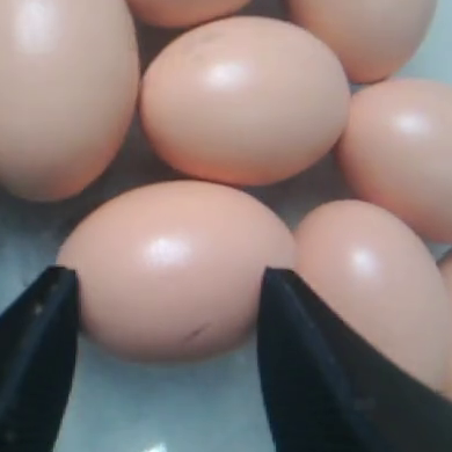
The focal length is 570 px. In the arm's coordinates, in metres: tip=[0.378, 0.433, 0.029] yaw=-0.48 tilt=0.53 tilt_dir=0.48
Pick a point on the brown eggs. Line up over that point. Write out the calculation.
Brown eggs: at (176, 267)
Where the gripper would land: (171, 308)
Gap right in the image: about -0.002 m
Gap up in the image: about 0.009 m
Image right, in the arm's axes = (cos(yaw), sin(yaw)) = (cos(-0.48), sin(-0.48)) = (0.887, -0.462)
Image up, in the arm's axes = (-sin(yaw), cos(yaw)) = (0.462, 0.887)
Move = gap right * image right + gap up * image up = -0.002 * (0.887, -0.462) + 0.009 * (0.462, 0.887) = (0.002, 0.009) m
Goal = tip + move = (0.378, 0.433) + (0.002, 0.009) = (0.380, 0.442) m
Length of the move = sqrt(0.002^2 + 0.009^2) = 0.009 m
Lined up already (within 0.02 m)? 0.009 < 0.02, so yes
